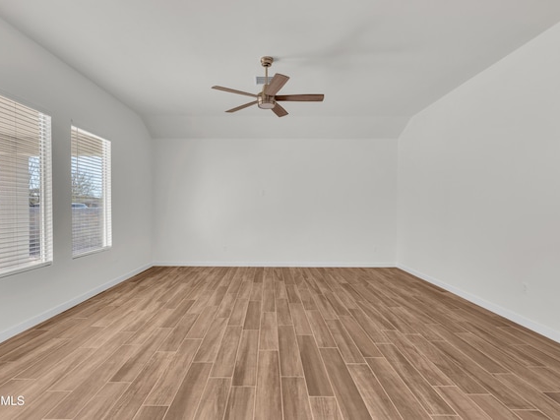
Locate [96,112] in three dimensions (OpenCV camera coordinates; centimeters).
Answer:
(-260, -138, 339)

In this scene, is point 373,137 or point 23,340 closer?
point 23,340

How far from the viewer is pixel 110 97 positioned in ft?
12.1

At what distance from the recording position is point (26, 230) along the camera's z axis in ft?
7.80

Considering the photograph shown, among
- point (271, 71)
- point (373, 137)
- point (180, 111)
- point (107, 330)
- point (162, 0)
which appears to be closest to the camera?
point (162, 0)

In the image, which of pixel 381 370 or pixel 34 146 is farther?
pixel 34 146

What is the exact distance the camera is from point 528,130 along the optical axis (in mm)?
2706

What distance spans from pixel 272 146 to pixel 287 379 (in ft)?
14.3

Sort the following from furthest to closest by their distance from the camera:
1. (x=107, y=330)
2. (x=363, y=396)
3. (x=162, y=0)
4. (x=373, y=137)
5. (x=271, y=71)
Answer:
(x=373, y=137) > (x=271, y=71) > (x=107, y=330) > (x=162, y=0) > (x=363, y=396)

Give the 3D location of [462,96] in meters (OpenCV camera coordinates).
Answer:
(2.54, -1.58, 3.55)

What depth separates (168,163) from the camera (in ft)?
16.9

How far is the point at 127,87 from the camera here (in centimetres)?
345

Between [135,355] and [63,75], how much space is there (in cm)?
320

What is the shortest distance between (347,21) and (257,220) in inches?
149

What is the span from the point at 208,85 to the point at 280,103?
1258mm

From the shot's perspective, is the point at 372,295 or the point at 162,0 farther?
the point at 372,295

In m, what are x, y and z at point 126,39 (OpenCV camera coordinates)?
(-1.55, -1.72, 2.43)

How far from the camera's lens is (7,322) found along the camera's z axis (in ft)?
7.09

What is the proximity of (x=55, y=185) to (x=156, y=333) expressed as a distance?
6.70ft

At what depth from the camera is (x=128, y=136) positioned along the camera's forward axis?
4209 millimetres

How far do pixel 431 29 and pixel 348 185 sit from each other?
3183mm

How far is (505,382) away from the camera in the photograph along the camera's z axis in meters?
1.80

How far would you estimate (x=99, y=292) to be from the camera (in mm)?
3420
